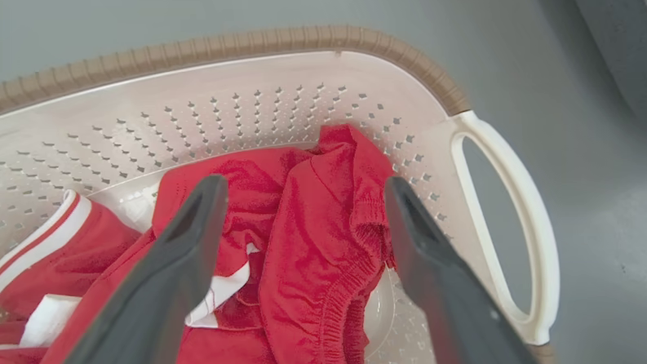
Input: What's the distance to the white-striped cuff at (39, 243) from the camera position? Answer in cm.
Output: About 23.0 centimetres.
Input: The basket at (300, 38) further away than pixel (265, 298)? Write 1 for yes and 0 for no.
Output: 0
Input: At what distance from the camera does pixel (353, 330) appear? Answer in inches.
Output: That's 10.1 inches.
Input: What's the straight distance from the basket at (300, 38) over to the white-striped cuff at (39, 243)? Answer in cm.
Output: They're about 20.2 centimetres apart.
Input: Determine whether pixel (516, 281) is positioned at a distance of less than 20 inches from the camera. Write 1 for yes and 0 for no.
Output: 1
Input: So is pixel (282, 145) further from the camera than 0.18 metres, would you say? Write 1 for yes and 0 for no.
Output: 1
